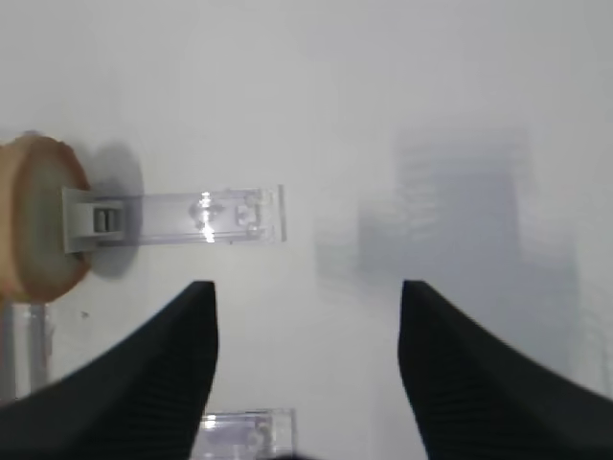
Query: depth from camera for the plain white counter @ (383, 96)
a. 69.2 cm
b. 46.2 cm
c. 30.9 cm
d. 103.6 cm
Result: c. 30.9 cm
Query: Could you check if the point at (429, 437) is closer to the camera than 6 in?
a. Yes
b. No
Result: a. Yes
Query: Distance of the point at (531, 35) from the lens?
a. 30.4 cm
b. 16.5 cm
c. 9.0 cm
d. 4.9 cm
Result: a. 30.4 cm
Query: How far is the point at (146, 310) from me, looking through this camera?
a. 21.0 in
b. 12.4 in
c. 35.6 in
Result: b. 12.4 in
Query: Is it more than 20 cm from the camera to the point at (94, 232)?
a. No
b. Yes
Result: b. Yes
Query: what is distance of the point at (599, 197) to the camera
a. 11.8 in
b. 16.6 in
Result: a. 11.8 in
